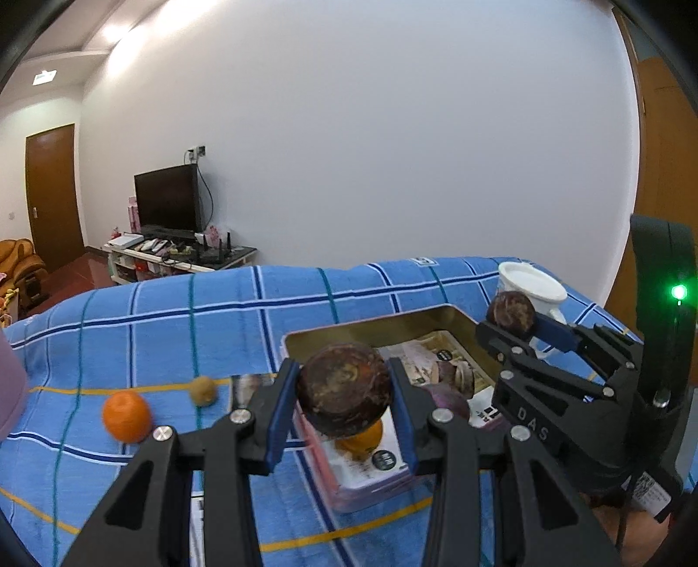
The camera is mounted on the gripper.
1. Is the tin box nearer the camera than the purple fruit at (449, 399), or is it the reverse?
The purple fruit
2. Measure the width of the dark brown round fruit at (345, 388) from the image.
About 0.038 meters
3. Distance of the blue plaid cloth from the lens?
About 0.248 meters
